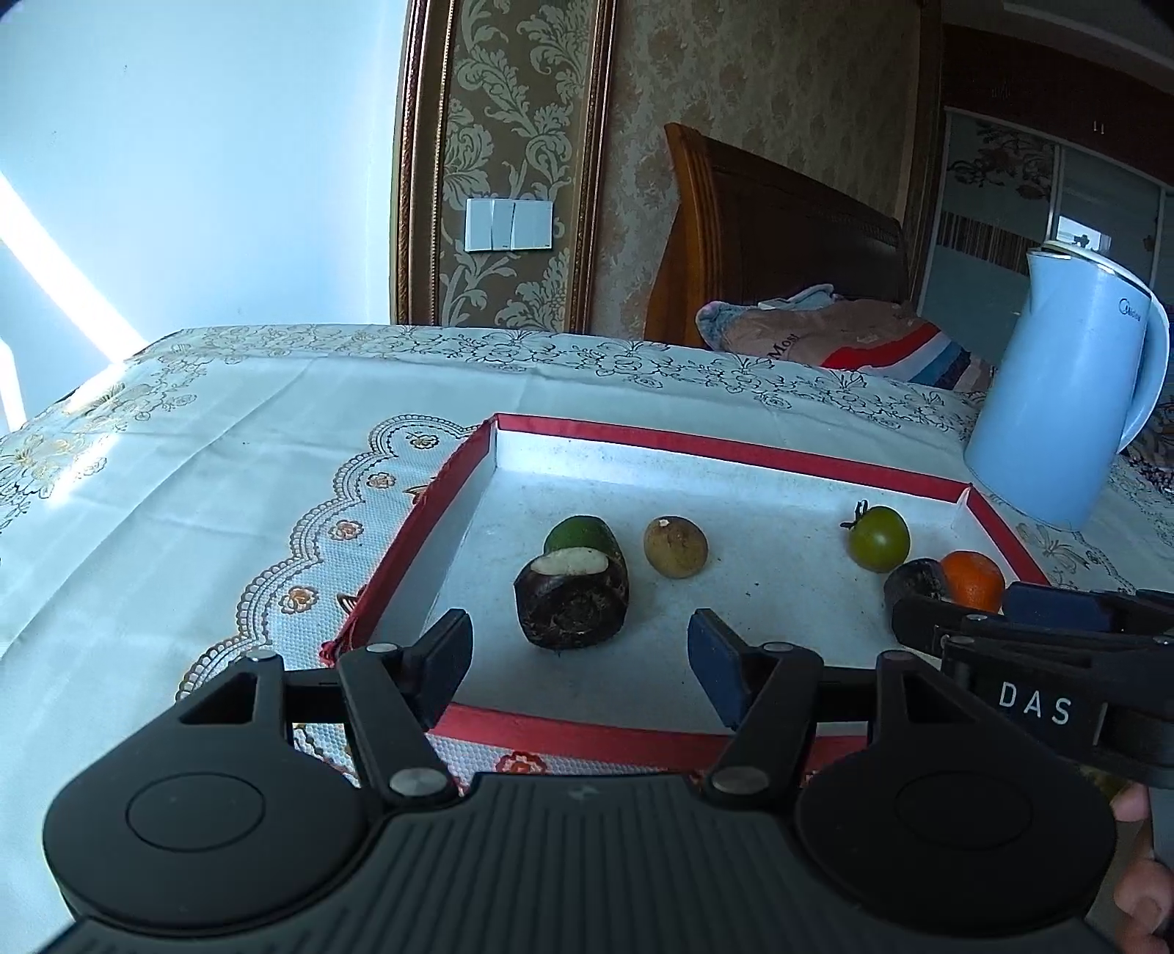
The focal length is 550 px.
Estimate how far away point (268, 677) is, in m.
0.080
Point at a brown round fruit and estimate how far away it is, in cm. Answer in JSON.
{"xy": [674, 544], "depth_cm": 24.2}
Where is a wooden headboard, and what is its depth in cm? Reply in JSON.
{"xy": [760, 230], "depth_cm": 123.3}
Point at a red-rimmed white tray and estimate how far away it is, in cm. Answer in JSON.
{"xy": [625, 700], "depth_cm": 19.1}
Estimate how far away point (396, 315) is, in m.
0.781
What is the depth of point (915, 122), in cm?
187.5
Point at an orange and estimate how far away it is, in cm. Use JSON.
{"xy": [976, 581], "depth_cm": 21.9}
